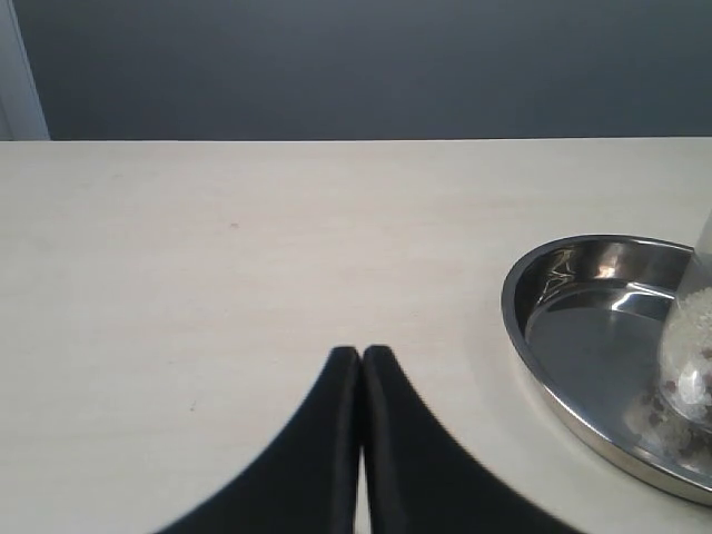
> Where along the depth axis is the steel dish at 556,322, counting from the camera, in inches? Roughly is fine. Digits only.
15
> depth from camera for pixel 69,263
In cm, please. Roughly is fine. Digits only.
42
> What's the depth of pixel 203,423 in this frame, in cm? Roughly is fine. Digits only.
30
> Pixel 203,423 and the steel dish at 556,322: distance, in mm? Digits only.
243
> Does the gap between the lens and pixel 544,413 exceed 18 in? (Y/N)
N
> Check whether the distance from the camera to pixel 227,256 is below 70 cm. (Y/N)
Y
